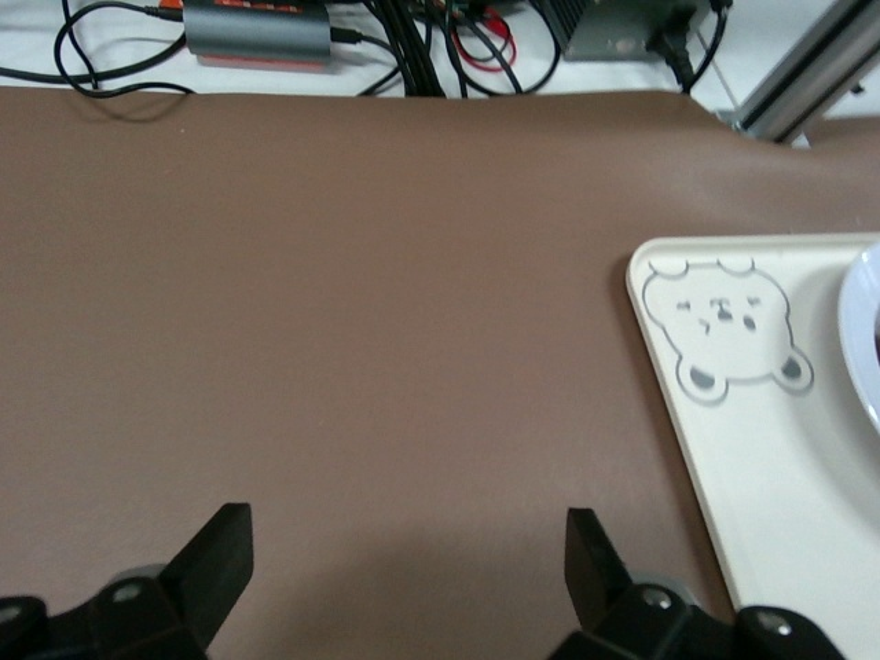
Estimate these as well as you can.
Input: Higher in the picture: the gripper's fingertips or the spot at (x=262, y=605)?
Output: The gripper's fingertips
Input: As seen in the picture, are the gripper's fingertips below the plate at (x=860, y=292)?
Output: Yes
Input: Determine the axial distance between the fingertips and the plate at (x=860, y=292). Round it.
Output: 0.19 m
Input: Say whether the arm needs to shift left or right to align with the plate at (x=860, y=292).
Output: Right
